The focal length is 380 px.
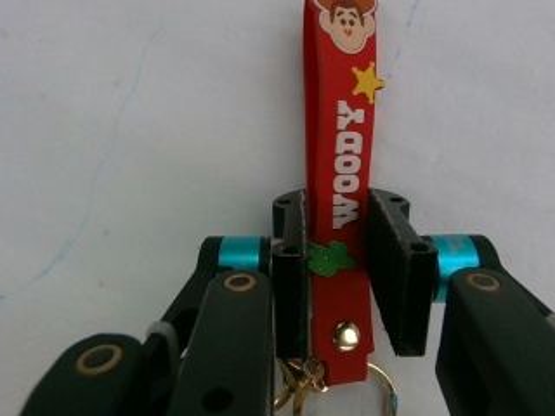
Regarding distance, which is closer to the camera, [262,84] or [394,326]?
[394,326]

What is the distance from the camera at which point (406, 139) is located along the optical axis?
0.109 meters

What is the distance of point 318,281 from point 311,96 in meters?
0.044

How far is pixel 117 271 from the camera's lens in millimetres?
114

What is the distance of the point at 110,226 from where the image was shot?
115 millimetres

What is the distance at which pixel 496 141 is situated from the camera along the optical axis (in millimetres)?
107

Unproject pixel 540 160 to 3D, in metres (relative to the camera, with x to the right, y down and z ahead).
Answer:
(0.077, -0.014, 0.106)

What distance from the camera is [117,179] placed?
0.378 feet

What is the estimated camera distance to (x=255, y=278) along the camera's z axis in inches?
2.73

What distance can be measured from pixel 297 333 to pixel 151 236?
0.058 meters

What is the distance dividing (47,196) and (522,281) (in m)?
0.143

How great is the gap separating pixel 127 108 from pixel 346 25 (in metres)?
0.070

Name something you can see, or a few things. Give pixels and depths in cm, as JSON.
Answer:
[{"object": "red strap", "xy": [339, 156], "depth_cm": 8.5}]

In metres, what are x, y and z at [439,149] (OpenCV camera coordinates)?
(0.048, -0.017, 0.108)

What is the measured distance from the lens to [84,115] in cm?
11.7

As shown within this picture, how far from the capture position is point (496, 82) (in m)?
0.108

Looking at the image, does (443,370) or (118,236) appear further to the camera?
(118,236)
